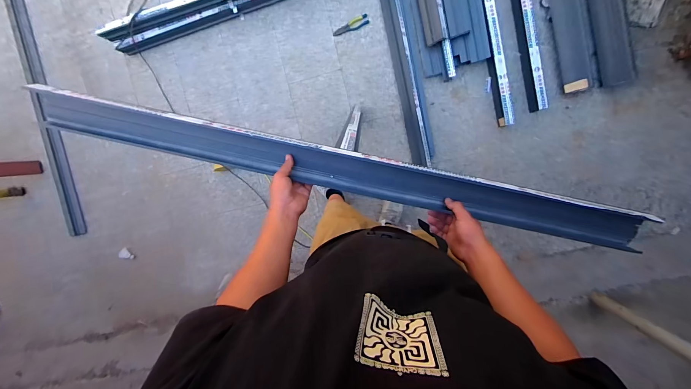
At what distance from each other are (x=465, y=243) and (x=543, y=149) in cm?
121.2

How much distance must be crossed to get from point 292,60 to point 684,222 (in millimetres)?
2247

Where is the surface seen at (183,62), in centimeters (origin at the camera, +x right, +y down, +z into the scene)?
(-87.5, -71.5, 158.6)

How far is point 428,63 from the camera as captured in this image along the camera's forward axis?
1.460 m

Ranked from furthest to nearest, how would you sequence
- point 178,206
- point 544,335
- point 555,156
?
point 178,206, point 555,156, point 544,335

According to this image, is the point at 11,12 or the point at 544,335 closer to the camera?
the point at 544,335

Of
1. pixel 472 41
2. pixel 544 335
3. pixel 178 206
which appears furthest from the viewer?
pixel 178 206

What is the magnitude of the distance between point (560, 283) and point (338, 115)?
1480mm

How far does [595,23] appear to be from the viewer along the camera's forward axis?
53.90 inches

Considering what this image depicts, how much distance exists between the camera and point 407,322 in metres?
0.329

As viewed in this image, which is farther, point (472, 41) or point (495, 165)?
point (495, 165)

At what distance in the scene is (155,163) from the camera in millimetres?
1662

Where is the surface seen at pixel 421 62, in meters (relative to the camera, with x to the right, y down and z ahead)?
(0.379, -0.660, 1.464)

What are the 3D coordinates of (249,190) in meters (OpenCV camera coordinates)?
(-0.540, -0.022, 1.644)

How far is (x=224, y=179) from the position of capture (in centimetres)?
167.3

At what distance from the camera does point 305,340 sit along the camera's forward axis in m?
0.277

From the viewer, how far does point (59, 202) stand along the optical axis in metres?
1.806

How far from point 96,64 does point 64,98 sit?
137.1cm

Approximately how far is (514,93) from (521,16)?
34.1 cm

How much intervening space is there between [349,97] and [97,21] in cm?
147.0

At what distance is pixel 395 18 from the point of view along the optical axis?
1426 mm

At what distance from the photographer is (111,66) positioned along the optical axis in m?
1.641

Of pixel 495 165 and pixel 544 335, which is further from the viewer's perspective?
pixel 495 165
